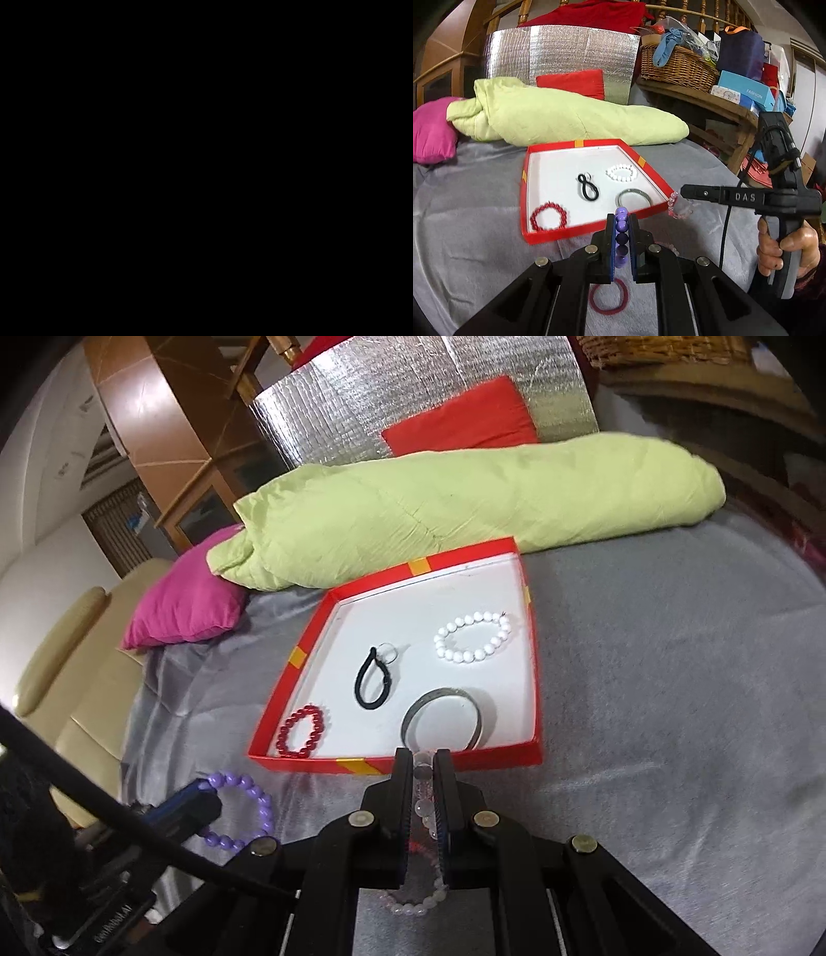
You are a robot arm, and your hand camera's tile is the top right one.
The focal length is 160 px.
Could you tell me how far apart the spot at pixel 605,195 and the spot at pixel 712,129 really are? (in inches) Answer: Somewhere around 34.1 inches.
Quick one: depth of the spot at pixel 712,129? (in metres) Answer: Looks like 0.823 metres.
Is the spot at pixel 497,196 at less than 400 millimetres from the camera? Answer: Yes.
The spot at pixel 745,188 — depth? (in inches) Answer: 4.2 inches, roughly.
